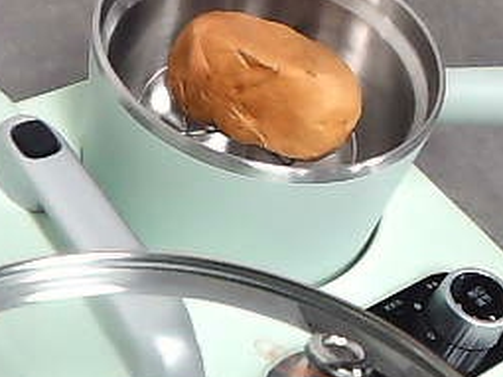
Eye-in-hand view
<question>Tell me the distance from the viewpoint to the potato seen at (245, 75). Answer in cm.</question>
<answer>38.7 cm</answer>
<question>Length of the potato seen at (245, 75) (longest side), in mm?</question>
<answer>90 mm</answer>
